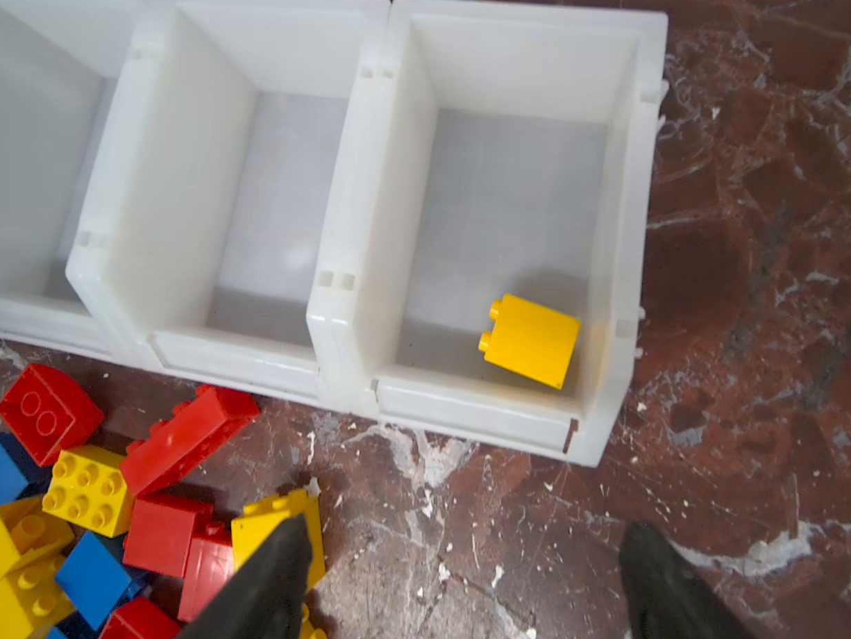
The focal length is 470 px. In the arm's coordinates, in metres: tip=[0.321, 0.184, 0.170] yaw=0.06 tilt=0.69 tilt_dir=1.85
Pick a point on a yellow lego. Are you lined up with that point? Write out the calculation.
Yellow lego: pixel (528, 345)
Where the gripper would land if it went straight down: (502, 445)
Gap right in the picture ≈ 0.014 m
Gap up in the picture ≈ 0.043 m
Picture right, in the arm's axes = (cos(yaw), sin(yaw)) = (cos(0.06), sin(0.06)) = (0.998, 0.060)
Picture up, in the arm's axes = (-sin(yaw), cos(yaw)) = (-0.060, 0.998)
Move = gap right × picture right + gap up × picture up = 0.014 × (0.998, 0.060) + 0.043 × (-0.060, 0.998) = (0.011, 0.044) m
New position = tip + move = (0.321, 0.184) + (0.011, 0.044) = (0.332, 0.228) m
Length of the move = √(0.011² + 0.044²) = 0.045 m
Lined up (within 0.02 m)? 0.045 ≥ 0.02, so no
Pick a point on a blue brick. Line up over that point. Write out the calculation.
Blue brick: pixel (1, 478)
Where the gripper would land if it went straight down: (502, 445)
Gap right in the picture ≈ -0.297 m
Gap up in the picture ≈ -0.024 m
Picture right, in the arm's axes = (cos(yaw), sin(yaw)) = (cos(0.06), sin(0.06)) = (0.998, 0.060)
Picture up, in the arm's axes = (-sin(yaw), cos(yaw)) = (-0.060, 0.998)
Move = gap right × picture right + gap up × picture up = -0.297 × (0.998, 0.060) + (-0.024) × (-0.060, 0.998) = (-0.295, -0.042) m
New position = tip + move = (0.321, 0.184) + (-0.295, -0.042) = (0.026, 0.142) m
Length of the move = √((-0.295)² + (-0.042)²) = 0.298 m
Lined up to begin with (within 0.02 m)? 0.298 ≥ 0.02, so no
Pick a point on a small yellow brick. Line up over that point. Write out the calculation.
Small yellow brick: pixel (89, 496)
Where the gripper would land if it went straight down: (502, 445)
Gap right in the picture ≈ -0.232 m
Gap up in the picture ≈ -0.030 m
Picture right, in the arm's axes = (cos(yaw), sin(yaw)) = (cos(0.06), sin(0.06)) = (0.998, 0.060)
Picture up, in the arm's axes = (-sin(yaw), cos(yaw)) = (-0.060, 0.998)
Move = gap right × picture right + gap up × picture up = -0.232 × (0.998, 0.060) + (-0.030) × (-0.060, 0.998) = (-0.230, -0.044) m
New position = tip + move = (0.321, 0.184) + (-0.230, -0.044) = (0.091, 0.140) m
Length of the move = √((-0.230)² + (-0.044)²) = 0.234 m
Lined up to begin with (within 0.02 m)? 0.234 ≥ 0.02, so no
